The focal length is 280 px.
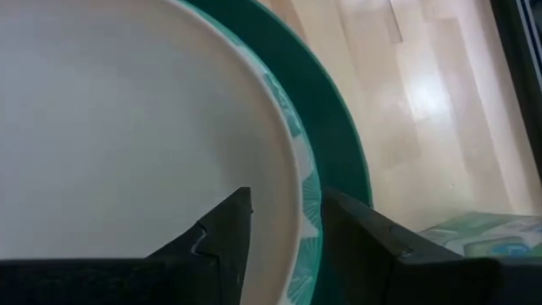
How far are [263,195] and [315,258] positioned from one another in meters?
0.038

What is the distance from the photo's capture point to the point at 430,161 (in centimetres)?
23.8

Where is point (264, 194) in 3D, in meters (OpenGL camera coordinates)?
(-0.003, -0.020, -0.136)

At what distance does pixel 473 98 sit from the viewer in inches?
10.32

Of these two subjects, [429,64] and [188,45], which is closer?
[188,45]

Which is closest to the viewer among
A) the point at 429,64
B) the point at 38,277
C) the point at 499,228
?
the point at 38,277

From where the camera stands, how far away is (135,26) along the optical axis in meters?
0.123

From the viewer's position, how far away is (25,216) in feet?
0.418

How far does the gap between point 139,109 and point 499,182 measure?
308mm

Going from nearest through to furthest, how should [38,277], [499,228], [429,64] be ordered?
[38,277]
[499,228]
[429,64]

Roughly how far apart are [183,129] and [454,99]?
0.791ft

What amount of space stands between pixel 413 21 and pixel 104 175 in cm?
26.4

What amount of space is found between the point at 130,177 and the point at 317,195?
0.091 m

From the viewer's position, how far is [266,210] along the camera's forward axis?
13.6cm

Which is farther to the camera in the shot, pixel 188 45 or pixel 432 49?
pixel 432 49

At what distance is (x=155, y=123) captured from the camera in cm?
13.6

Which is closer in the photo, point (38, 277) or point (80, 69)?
point (38, 277)

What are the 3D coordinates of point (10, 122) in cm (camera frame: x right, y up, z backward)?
(-11.7, 1.3, -12.4)

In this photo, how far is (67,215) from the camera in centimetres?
13.2

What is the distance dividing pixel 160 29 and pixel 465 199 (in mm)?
269

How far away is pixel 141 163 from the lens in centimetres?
13.7

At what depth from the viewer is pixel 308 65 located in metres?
0.149

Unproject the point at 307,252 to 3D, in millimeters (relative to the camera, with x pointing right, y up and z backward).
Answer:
(17, -47, -133)
